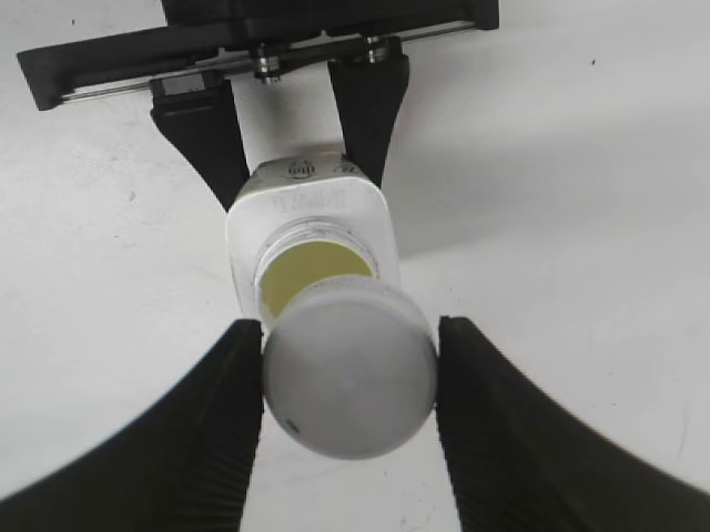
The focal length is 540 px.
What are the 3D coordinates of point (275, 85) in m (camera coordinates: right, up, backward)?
(-0.039, 0.075, -0.257)

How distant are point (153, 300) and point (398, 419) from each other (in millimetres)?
193

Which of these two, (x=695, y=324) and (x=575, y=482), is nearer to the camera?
(x=575, y=482)

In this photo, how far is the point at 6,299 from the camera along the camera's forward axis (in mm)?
266

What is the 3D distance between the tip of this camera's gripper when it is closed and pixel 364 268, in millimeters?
42

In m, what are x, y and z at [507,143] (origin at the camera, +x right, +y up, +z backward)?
(0.075, 0.051, -0.274)

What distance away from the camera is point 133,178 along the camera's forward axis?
0.260 m

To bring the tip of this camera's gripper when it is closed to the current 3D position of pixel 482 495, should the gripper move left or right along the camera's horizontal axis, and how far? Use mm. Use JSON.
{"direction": "right", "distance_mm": 21}

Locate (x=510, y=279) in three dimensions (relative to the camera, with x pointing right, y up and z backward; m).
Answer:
(0.081, -0.018, -0.290)

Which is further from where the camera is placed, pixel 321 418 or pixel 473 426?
pixel 321 418

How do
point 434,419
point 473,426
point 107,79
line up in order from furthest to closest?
point 434,419
point 107,79
point 473,426

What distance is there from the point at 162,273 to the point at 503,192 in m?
0.176

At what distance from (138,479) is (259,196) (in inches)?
4.70

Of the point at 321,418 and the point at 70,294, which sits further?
the point at 70,294

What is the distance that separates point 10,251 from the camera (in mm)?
262

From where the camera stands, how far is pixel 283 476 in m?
0.302

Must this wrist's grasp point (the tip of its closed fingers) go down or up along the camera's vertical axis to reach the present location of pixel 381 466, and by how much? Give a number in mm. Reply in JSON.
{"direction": "down", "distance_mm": 98}

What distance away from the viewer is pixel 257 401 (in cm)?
11.0

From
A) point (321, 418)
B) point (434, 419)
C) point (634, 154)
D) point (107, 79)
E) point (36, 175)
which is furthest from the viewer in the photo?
point (434, 419)

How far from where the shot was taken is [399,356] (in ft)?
0.371

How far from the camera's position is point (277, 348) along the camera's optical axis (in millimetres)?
115

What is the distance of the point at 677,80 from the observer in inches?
10.80

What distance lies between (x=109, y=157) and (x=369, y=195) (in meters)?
0.146

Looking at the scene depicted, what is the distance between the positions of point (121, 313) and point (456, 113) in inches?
7.62

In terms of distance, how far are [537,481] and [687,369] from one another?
0.301m

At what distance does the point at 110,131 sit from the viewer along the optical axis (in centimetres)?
25.4

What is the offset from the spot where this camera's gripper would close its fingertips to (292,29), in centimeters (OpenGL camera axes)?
(-1.8, 8.9, -3.8)
